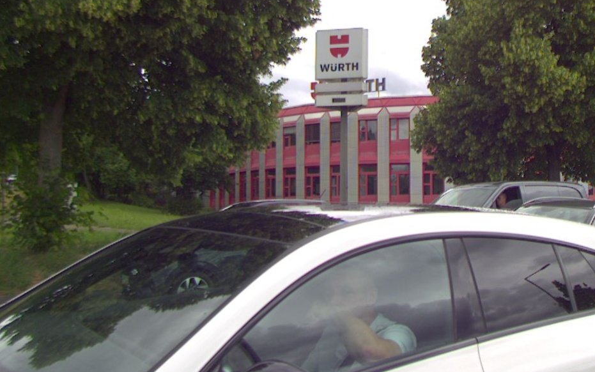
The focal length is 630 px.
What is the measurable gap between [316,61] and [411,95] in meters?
13.9

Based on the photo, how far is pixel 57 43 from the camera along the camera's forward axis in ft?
39.4

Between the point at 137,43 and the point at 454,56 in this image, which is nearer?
the point at 137,43

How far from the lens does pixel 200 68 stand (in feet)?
38.1

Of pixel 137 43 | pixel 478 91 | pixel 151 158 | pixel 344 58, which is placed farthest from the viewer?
pixel 344 58

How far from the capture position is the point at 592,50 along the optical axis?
1642 centimetres

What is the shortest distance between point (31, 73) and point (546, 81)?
11.4 m

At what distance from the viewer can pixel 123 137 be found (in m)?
13.3

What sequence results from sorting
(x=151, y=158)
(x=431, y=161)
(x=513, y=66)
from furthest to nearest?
(x=431, y=161) > (x=513, y=66) > (x=151, y=158)

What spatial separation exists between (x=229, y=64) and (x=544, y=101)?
8.86 m

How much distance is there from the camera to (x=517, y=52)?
15836mm

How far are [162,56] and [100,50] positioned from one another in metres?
2.35

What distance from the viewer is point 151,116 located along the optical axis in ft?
39.0

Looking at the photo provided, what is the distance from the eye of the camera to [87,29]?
31.3ft

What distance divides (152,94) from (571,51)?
12154 millimetres

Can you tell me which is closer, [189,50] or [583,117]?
[189,50]

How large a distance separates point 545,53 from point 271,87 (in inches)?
290

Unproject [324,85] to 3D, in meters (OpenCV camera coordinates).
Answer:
(1.20, -4.13, 27.24)

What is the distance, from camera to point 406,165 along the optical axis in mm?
42185

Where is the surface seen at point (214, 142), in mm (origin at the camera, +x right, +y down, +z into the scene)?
(-1498, -767, 12002)

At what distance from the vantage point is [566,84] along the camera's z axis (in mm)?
14902

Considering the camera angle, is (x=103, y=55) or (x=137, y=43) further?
(x=103, y=55)

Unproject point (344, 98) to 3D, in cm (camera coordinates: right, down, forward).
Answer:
(203, -359, 2694)
